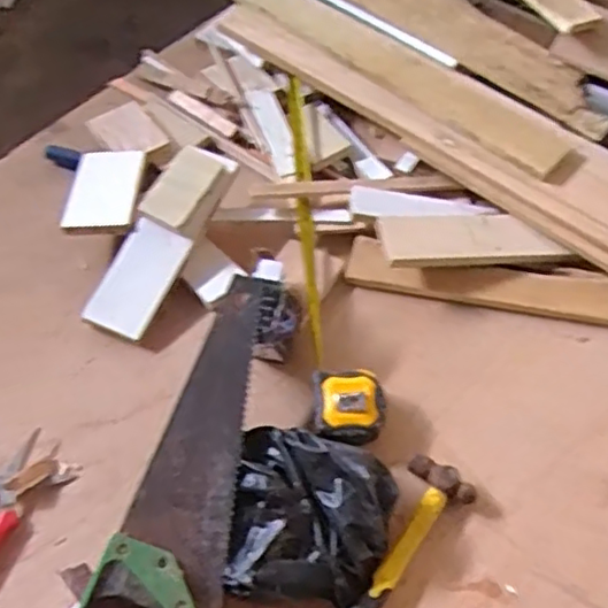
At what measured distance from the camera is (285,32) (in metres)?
1.115

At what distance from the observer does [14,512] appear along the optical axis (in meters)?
0.755

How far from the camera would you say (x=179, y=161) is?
38.37 inches

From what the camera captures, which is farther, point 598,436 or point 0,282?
point 0,282

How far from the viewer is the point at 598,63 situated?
1038 mm

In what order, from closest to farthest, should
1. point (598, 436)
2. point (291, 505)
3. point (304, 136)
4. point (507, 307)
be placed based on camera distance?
point (291, 505) < point (598, 436) < point (507, 307) < point (304, 136)

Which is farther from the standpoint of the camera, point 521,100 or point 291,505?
point 521,100

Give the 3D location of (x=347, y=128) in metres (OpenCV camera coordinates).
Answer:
(0.067, -0.270, 1.104)

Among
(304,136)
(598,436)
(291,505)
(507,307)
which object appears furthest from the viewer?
(304,136)

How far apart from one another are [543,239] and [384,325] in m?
0.248

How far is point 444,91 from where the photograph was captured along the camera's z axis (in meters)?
1.044

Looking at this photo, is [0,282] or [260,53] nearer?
[0,282]

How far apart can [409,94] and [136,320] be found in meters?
0.509

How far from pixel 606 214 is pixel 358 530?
54.3 centimetres

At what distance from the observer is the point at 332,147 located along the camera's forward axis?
1.091 m

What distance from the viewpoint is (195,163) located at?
0.959 metres

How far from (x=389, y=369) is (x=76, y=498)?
0.373 meters

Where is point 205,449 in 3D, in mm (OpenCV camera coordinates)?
(-101, 148, 746)

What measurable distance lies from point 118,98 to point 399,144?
0.439m

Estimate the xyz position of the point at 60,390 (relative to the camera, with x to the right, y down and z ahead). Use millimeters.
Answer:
(-283, 100, 852)

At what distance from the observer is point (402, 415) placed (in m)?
0.830

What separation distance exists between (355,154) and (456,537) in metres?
0.552

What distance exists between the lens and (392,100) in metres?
1.050
